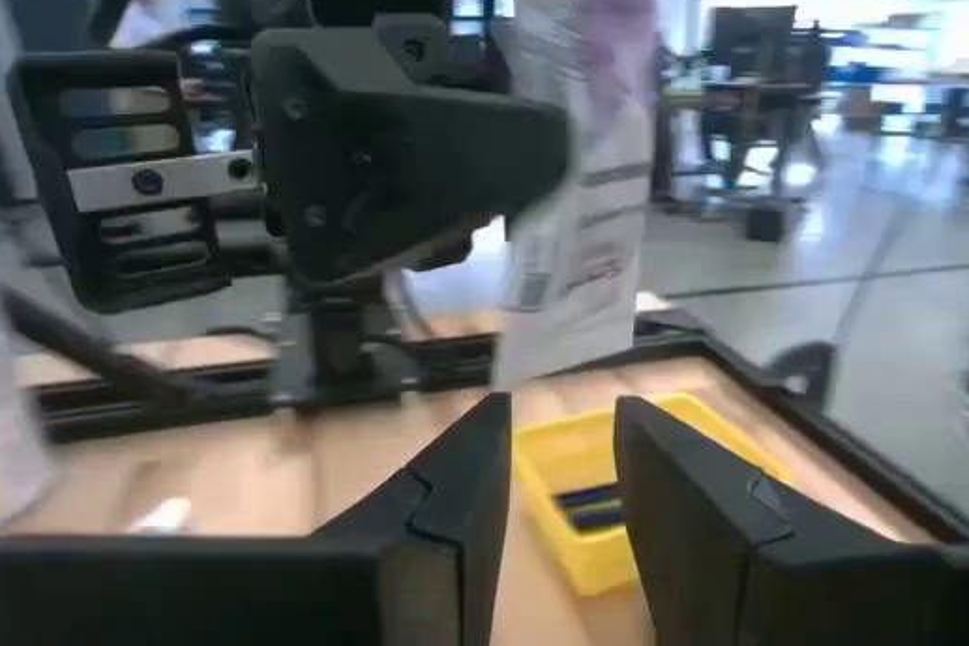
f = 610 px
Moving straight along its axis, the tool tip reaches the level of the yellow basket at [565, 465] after 0.272 metres.
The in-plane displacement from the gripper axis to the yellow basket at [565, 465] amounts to 0.024 metres to the right and 0.198 metres down.
